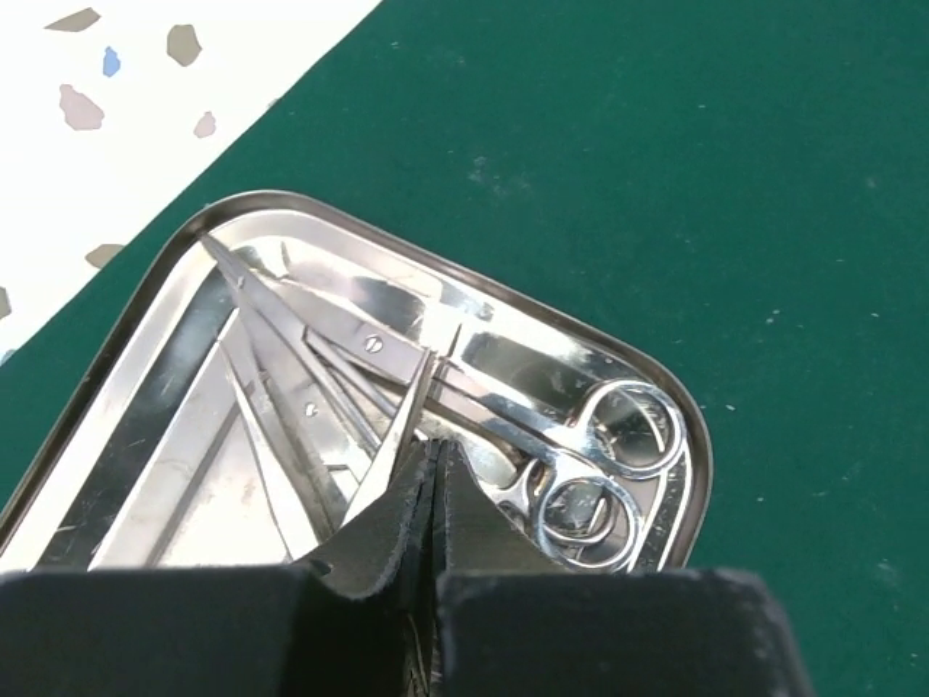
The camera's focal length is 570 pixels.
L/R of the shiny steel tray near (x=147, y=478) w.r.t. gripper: left
